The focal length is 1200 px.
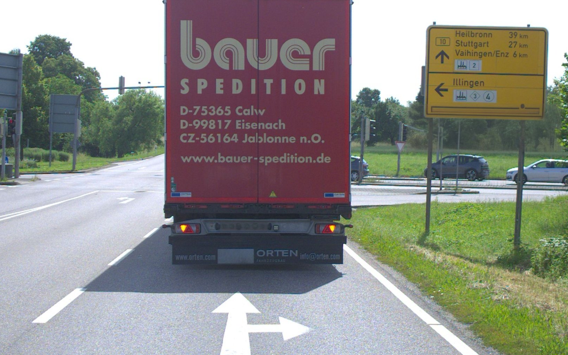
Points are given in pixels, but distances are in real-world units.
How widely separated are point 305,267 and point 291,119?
222 centimetres

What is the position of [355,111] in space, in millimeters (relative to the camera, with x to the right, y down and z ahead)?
(941, -867, 15813)

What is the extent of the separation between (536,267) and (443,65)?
5180 mm

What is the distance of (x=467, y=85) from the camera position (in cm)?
2513

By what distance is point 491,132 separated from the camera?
25108 millimetres

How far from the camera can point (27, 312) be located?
1174 cm

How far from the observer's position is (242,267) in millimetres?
16518

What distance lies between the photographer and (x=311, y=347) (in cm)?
986

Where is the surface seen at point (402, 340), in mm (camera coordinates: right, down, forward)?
(1022, 1393, 10356)

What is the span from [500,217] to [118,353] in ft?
79.5

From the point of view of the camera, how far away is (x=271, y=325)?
11.1 m

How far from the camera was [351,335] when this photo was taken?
10.6 meters

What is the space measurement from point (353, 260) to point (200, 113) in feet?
12.7

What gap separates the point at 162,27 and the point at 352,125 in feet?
12.4

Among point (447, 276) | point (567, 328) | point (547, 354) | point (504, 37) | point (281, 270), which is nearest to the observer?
point (547, 354)

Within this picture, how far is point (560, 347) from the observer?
9489 millimetres

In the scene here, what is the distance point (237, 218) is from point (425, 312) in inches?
248

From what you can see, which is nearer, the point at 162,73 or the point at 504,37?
the point at 162,73

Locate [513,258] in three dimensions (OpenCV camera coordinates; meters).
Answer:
(4.44, 1.55, 23.23)

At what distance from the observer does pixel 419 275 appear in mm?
16043

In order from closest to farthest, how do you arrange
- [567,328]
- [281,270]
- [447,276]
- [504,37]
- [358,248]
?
[567,328] < [447,276] < [281,270] < [358,248] < [504,37]

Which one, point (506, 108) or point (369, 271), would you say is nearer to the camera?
point (369, 271)

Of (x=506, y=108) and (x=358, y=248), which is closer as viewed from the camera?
(x=358, y=248)
